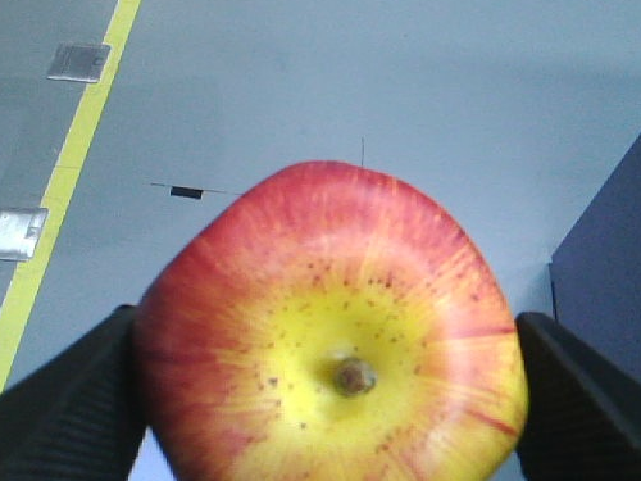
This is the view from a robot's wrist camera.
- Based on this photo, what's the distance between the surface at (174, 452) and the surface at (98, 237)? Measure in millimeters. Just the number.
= 1203
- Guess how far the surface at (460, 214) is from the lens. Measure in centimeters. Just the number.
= 127.1
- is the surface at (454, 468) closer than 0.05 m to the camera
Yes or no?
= no
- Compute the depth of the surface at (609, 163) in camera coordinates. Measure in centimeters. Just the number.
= 132.5
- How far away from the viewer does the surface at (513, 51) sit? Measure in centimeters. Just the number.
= 147.6
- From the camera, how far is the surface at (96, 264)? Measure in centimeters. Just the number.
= 122.4
